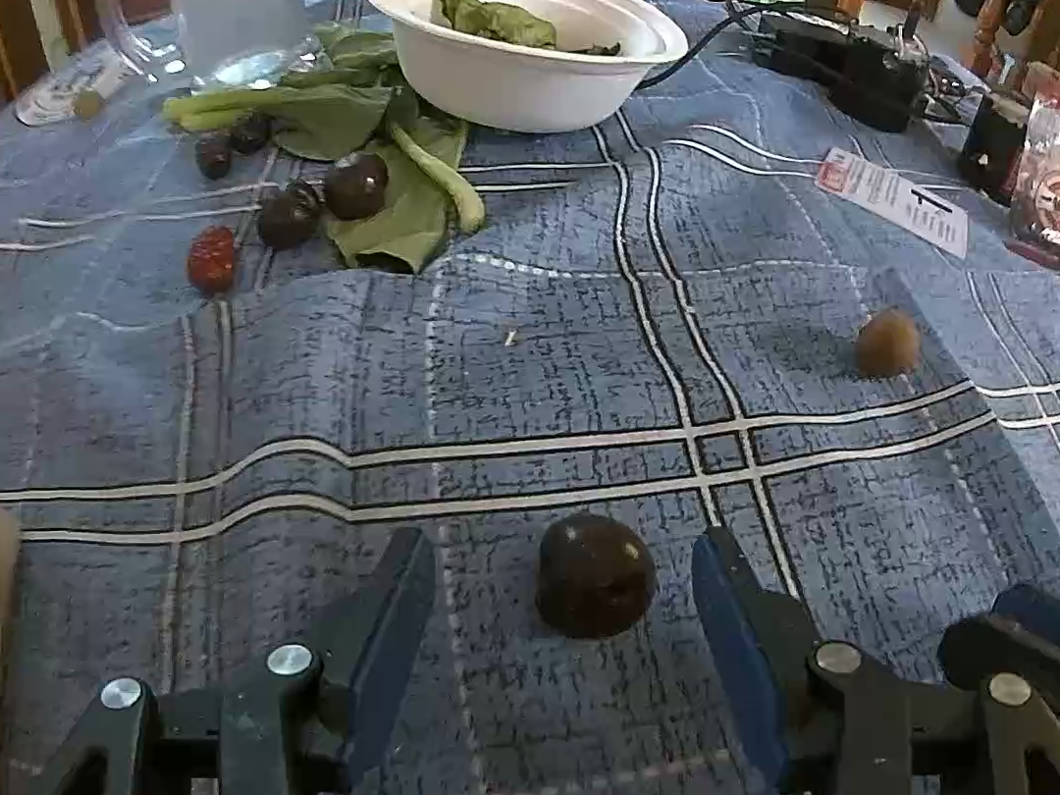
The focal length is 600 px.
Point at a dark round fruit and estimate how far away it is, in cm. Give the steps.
Pixel: (595, 576)
Opposite edges: (535, 577), (657, 577)
Size in the image = 657 - 535 = 122 px
Physical size ≈ 2.7 cm
Distance = focal length × physical size / size in the image = 600 × 2.7 / 122 = 13.3 cm
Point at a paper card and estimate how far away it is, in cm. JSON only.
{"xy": [892, 199], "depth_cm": 26.1}
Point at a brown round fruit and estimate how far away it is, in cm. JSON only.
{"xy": [886, 343], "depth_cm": 17.7}
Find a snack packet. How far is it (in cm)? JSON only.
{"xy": [1054, 193], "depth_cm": 23.7}
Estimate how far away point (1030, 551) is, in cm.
14.0
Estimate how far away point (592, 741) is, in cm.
11.4
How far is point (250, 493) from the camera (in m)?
0.136
